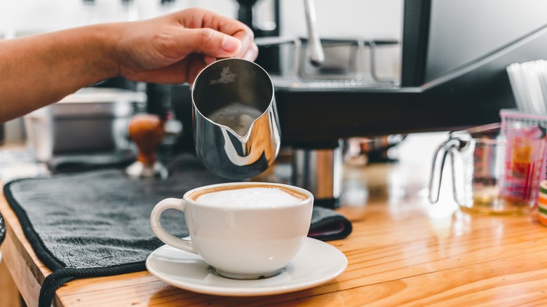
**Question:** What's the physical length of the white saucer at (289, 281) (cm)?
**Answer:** 14.4 cm.

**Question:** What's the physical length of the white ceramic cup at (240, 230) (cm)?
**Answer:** 11.3 cm.

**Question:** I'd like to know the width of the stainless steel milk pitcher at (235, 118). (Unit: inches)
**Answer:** 2.9 in.

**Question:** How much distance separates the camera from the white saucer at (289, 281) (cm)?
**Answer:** 58.1 cm.

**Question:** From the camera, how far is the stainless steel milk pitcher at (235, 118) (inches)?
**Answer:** 28.1 in.

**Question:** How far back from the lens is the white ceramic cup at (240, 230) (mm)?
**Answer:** 568 mm.

